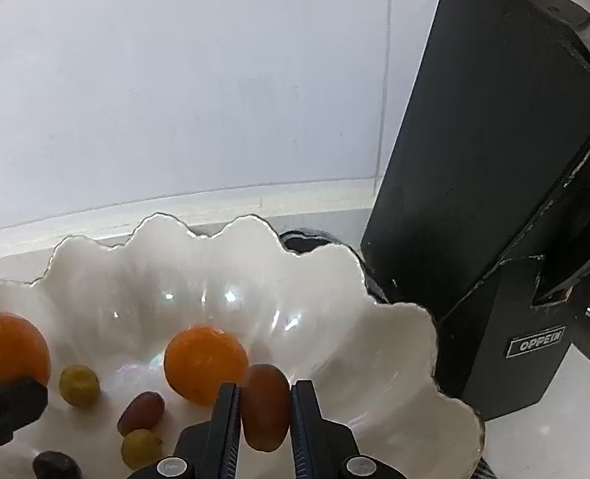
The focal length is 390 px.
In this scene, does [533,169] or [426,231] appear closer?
[533,169]

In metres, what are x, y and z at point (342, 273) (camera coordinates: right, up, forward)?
(0.027, -0.019, 0.217)

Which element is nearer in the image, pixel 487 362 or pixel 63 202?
pixel 487 362

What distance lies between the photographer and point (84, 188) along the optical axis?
270mm

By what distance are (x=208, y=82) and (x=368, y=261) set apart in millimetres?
178

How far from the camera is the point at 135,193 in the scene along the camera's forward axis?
11.17 inches

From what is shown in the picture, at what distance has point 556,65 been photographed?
9.2cm

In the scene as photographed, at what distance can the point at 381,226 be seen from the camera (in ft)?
0.861

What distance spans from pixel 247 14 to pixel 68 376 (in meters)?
0.253

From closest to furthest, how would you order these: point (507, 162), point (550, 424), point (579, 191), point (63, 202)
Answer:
1. point (579, 191)
2. point (507, 162)
3. point (550, 424)
4. point (63, 202)

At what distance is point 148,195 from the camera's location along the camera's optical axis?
28.8 cm

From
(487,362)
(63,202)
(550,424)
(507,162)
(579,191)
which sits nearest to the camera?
(579,191)

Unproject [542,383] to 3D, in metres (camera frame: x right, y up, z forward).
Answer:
(0.156, -0.082, 0.193)

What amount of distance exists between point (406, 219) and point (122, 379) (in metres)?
0.199

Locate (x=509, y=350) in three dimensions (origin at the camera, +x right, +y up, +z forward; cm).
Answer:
(10.8, -5.1, 16.7)

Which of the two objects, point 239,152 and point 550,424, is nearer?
point 550,424

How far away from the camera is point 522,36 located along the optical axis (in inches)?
4.10

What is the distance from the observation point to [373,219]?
279 millimetres

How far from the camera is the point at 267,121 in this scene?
0.274 meters

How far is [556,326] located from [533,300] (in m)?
0.035

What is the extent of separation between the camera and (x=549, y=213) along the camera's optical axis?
0.112 metres

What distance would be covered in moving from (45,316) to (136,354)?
67mm

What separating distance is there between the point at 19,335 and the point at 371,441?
6.47 inches
